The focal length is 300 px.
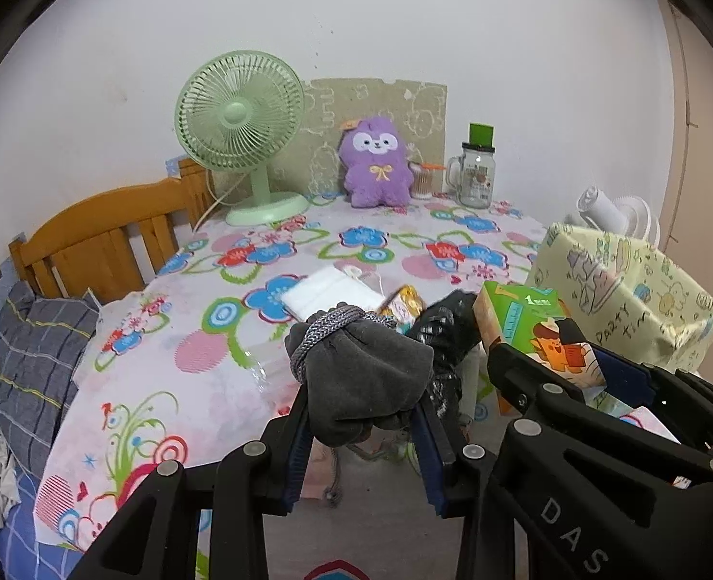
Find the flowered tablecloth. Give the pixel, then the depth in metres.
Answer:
[262, 289], 0.327 metres

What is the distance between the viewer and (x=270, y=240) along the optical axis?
450 millimetres

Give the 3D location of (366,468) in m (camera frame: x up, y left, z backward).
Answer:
(-0.106, -0.006, -0.153)

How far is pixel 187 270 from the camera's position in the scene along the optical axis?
1.247 ft

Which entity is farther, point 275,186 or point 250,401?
point 275,186

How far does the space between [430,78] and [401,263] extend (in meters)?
0.518

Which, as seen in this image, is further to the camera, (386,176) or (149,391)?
(386,176)

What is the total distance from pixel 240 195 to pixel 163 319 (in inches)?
17.90

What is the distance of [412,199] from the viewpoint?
2.049ft

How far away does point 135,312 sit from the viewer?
0.293 m

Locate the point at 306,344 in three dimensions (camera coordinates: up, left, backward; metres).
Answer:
(-0.021, 0.019, -0.111)

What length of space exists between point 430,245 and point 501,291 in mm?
280

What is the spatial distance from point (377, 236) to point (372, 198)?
0.149 meters

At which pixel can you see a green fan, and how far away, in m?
(243,125), 0.386 m

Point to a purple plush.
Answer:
(375, 161)

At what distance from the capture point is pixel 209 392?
0.203 m

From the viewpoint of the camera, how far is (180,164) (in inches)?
21.89

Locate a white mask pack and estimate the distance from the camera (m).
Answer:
(332, 293), 0.269 m

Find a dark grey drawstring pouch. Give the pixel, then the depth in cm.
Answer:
(365, 371), 10.0 cm

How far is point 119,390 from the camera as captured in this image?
0.195 m

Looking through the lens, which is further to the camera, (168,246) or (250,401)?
(168,246)

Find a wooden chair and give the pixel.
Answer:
[98,240]

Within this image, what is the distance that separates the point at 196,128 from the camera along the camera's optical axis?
37.9 cm
